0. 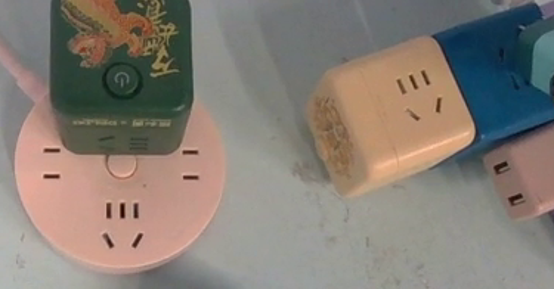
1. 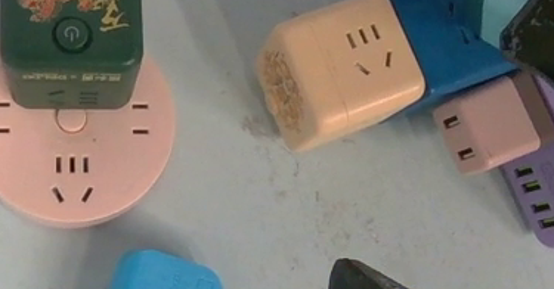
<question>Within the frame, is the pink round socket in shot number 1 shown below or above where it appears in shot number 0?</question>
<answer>Above</answer>
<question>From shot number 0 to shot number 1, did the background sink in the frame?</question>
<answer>No</answer>
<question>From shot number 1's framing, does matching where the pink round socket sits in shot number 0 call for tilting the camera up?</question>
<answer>Yes</answer>
